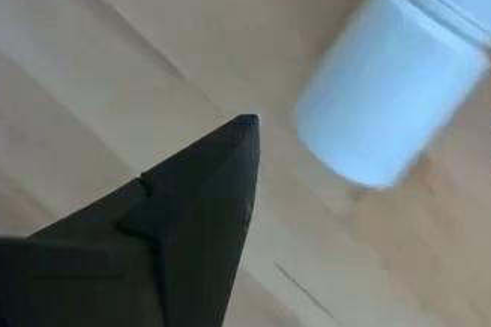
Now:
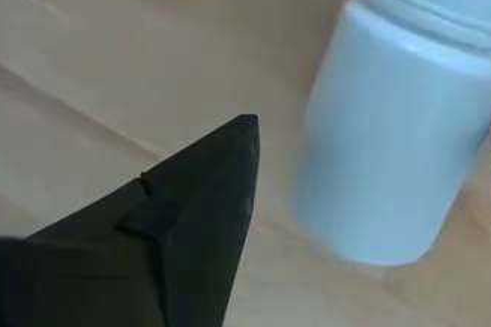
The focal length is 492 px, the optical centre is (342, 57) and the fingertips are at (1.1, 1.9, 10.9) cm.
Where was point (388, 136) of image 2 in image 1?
[391, 89]
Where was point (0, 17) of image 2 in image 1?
out of view
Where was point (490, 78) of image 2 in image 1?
[474, 65]
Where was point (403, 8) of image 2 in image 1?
out of view
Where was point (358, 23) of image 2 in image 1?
[389, 1]
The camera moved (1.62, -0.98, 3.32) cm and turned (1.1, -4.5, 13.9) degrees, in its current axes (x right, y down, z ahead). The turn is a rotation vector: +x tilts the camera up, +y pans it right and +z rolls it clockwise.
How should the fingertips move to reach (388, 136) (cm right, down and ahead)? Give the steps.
Match in image 1: (391, 89)
Lens distortion: small
With the camera's turn undone = (391, 89) rotated by (-1.1, 4.5, -13.9) degrees = (438, 81)
Parallax in y = 81 - 136 = -55 px
Pixels from centre = 81 - 57 = 24 px
Depth = (focal length × move down - pixels from centre × move ahead) / parallax = (492 × (-0.98) - 24 × 3.32) / (-55) = (-482.16 - 79.68) / (-55) = -561.84 / (-55) = 10.2 cm
Right of the camera = (x - centre x) × depth / focal length = (388 - 342) × 10.2 / 492 = 1.0 cm
Down from the camera = (y - centre y) × depth / focal length = (136 - 57) × 10.2 / 492 = 1.6 cm
From the fingertips = (right, down, depth) - fingertips = (1.0, 1.6, 10.2) - (1.1, 1.9, 10.9) = (-0.1, -0.3, -0.7) cm
Between the fingers? yes
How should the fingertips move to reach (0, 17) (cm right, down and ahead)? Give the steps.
Match in image 1: out of view, so can't triangulate
Depth ≈ 14.8 cm
Right of the camera = (x - centre x) × depth / focal length = (0 - 342) × 14.8 / 492 = -10.3 cm
Down from the camera = (y - centre y) × depth / focal length = (17 - 57) × 14.8 / 492 = -1.2 cm
From the fingertips = (right, down, depth) - fingertips = (-10.3, -1.2, 14.8) - (1.1, 1.9, 10.9) = (-11.4, -3.1, 3.9) cm
Between the fingers? no
